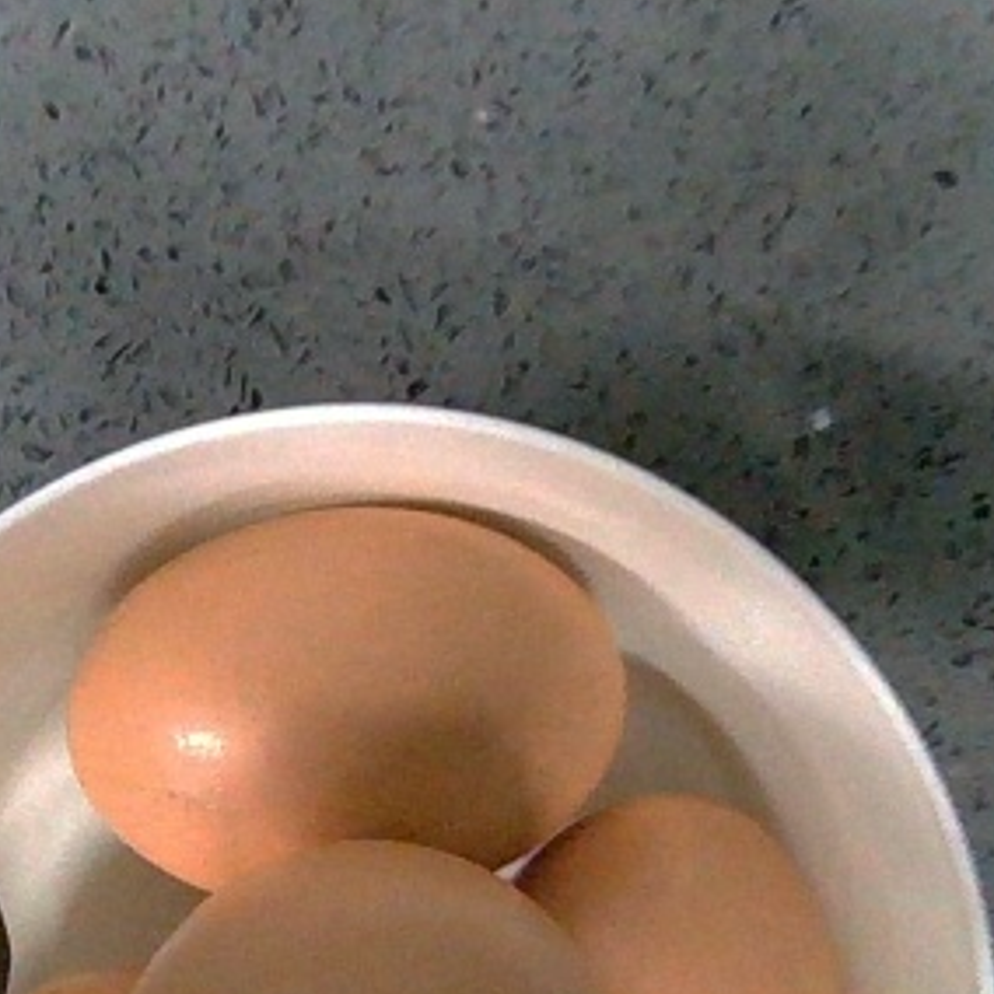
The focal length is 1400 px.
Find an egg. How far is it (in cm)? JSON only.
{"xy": [341, 673], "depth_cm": 13.4}
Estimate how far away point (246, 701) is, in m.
0.135
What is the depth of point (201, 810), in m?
0.137
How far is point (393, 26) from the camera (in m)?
0.176
